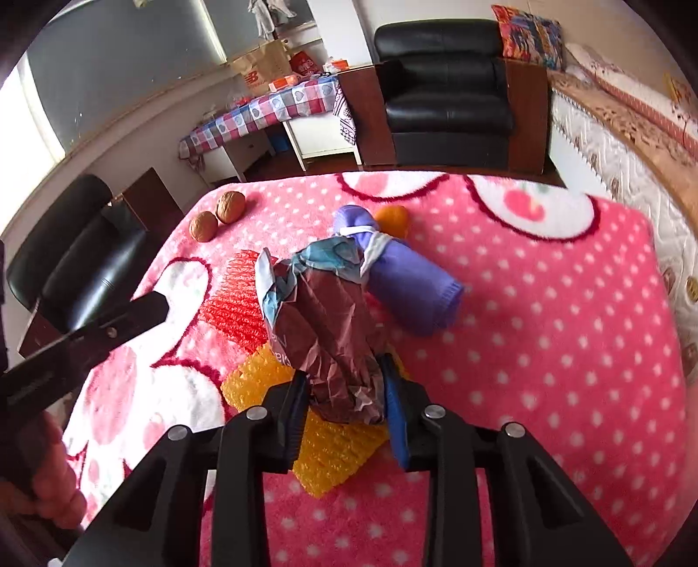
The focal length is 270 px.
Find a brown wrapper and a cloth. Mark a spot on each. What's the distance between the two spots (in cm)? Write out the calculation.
Brown wrapper: pixel (326, 333), depth ≈ 9.9 cm
Cloth: pixel (561, 341), depth ≈ 11.0 cm
Difference in the image plane ≈ 12.4 cm
Depth difference = 11.0 − 9.9 = 1.1 cm
Distance = √(difference in the image plane² + depth difference²) = √(12.4² + 1.1²) = 12.4 cm
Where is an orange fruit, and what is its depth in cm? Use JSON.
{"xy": [391, 217], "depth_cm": 18.2}
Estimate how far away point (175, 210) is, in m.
0.916
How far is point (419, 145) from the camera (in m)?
1.048
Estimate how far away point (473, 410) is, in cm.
10.8
